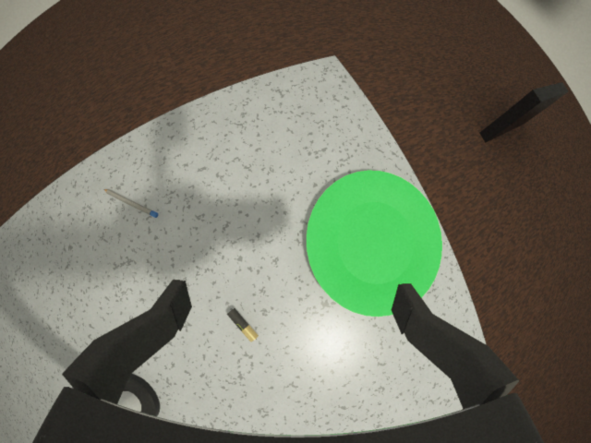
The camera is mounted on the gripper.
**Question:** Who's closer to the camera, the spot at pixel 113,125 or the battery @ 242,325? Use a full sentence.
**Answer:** Comparing the spot at pixel 113,125 with the battery @ 242,325, the nearer to the camera is the battery @ 242,325.

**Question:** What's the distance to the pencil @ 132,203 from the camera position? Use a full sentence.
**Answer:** The z-distance from the camera to the pencil @ 132,203 is 34.9 cm.

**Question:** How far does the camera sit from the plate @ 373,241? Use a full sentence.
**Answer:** In camera coordinates, the plate @ 373,241 has a depth of 36.5 cm.

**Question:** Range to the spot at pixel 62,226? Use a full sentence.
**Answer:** The scene depth at the spot at pixel 62,226 is 33.8 cm.

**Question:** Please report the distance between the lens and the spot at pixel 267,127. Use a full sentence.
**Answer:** The distance between the lens and the spot at pixel 267,127 is 39.5 cm.

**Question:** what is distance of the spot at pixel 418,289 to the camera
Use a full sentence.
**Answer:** Seen from the camera, the spot at pixel 418,289 lies at a depth of 34.4 cm.

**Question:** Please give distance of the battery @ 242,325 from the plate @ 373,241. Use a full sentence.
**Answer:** Going straight from the battery @ 242,325 to the plate @ 373,241 covers 21.6 cm.

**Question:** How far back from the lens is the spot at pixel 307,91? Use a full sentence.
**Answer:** The range from the camera to the spot at pixel 307,91 is 41.6 cm.

